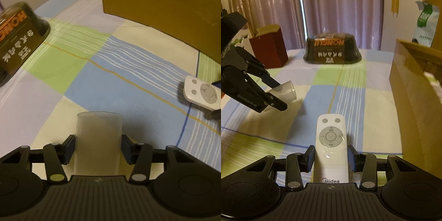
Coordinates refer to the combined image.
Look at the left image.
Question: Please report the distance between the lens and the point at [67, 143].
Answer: Approx. 5 in.

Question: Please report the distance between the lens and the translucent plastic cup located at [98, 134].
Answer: Approx. 6 in.

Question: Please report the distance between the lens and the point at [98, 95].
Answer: Approx. 8 in.

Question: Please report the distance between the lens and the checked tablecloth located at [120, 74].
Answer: Approx. 8 in.

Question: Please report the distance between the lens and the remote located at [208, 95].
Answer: Approx. 6 in.

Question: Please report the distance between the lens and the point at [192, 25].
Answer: Approx. 7 in.

